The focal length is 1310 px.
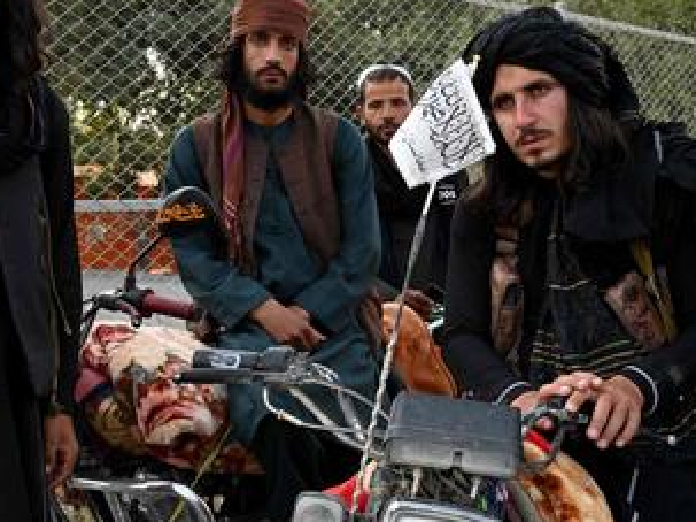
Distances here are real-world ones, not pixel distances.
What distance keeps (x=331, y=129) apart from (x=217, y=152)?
0.35 m

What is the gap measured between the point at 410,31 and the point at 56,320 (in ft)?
13.2

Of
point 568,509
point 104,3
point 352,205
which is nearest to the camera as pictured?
point 568,509

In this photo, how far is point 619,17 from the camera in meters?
14.6

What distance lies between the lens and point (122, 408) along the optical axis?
3.45m

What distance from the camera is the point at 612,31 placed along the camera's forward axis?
8190mm

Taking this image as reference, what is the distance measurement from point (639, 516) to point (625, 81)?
0.89 meters

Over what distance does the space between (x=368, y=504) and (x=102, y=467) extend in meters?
1.57

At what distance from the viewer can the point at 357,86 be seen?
5.76 metres

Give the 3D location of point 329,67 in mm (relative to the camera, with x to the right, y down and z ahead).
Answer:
(-83, -888, 6068)

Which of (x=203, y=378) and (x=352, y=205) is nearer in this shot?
(x=203, y=378)

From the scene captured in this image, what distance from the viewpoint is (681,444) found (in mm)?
2618

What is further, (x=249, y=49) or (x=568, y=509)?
(x=249, y=49)

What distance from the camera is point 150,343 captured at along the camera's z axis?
3.52m

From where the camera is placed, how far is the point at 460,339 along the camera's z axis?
279 centimetres

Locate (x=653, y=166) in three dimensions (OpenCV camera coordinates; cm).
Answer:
(61, -19, 260)

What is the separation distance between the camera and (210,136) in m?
3.95

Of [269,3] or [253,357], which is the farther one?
[269,3]

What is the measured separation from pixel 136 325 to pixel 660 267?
5.20 ft

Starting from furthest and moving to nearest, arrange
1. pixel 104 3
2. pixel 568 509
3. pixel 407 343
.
pixel 104 3, pixel 407 343, pixel 568 509

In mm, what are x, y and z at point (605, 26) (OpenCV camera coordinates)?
(1513, -1381, 7636)

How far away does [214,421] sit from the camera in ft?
11.3

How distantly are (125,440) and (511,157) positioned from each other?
4.44ft
